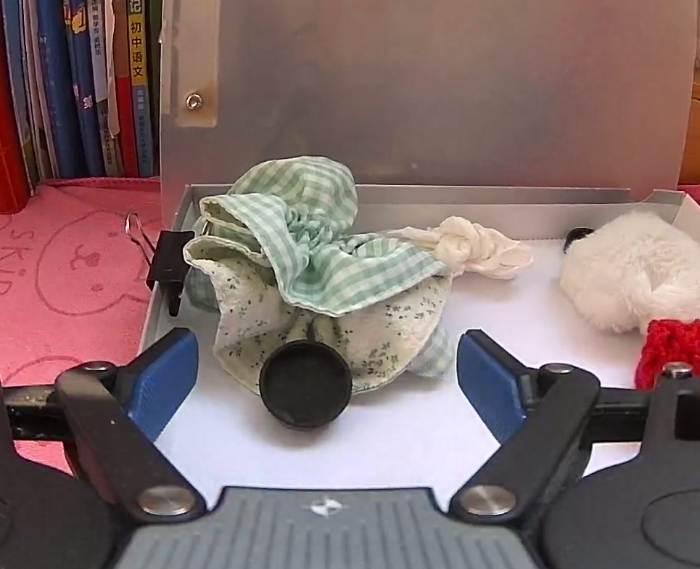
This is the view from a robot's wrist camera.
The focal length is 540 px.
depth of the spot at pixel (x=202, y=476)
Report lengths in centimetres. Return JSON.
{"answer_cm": 17.7}

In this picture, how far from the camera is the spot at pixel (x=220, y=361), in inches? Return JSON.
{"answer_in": 8.2}

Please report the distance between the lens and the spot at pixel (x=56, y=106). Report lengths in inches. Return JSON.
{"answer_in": 10.6}

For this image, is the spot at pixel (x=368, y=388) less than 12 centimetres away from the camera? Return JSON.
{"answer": false}

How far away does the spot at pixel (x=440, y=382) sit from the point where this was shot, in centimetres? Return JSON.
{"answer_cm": 22.1}

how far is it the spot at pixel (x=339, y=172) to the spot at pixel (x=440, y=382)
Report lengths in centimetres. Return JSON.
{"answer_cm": 10.2}

